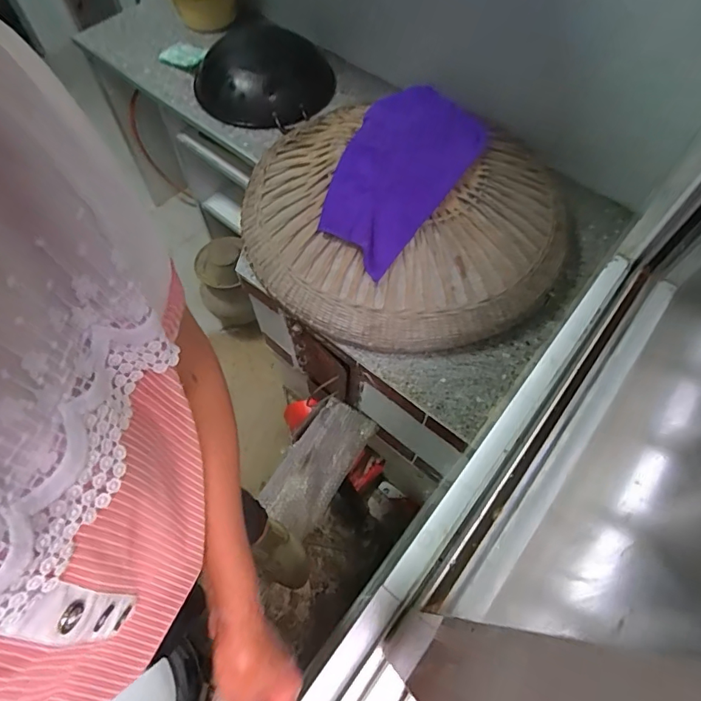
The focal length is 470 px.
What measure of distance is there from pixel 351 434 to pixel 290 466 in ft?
0.63

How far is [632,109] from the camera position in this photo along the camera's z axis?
109.8 cm

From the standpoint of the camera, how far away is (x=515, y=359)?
3.611 feet

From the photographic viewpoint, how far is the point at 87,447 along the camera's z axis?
0.741 feet

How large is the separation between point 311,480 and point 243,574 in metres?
0.84

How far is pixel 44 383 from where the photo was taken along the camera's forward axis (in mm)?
210

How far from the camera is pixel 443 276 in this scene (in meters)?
1.06

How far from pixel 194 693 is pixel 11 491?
0.98 metres

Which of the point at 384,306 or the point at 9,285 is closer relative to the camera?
the point at 9,285

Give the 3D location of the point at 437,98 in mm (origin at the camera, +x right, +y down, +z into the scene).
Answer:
(213, -617, 1156)

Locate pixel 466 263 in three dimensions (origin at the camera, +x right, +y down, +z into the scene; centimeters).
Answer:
(26.1, -19.5, 106.7)

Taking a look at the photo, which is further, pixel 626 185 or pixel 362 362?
pixel 626 185

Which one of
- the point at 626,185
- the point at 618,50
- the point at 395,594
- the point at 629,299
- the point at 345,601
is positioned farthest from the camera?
the point at 345,601

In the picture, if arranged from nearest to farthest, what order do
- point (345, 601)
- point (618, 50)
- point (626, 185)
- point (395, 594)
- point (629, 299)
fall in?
point (395, 594) → point (629, 299) → point (618, 50) → point (626, 185) → point (345, 601)

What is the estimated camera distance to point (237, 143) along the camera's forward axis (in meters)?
1.44

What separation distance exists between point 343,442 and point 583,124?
1.05 meters

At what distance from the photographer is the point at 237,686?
392 mm

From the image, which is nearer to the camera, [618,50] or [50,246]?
[50,246]

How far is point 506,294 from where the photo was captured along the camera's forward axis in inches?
42.26

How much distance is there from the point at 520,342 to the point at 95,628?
1.03m

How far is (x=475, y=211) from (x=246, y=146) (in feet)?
2.50

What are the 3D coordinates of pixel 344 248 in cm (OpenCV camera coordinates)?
(-1.3, -23.0, 107.1)

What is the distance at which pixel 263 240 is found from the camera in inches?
45.15
